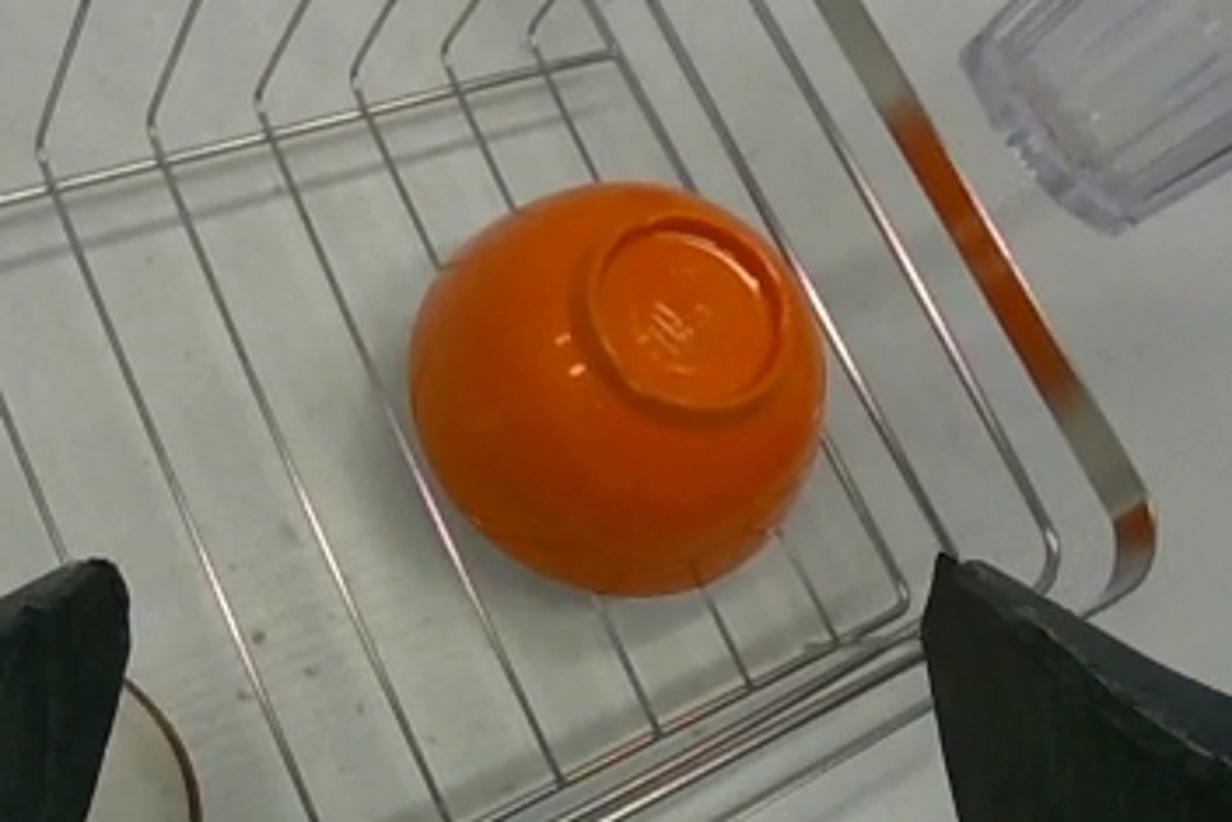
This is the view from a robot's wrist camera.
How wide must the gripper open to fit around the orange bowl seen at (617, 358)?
4.3 inches
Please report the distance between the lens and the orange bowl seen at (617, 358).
12.7 inches
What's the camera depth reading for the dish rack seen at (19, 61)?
15.3 inches
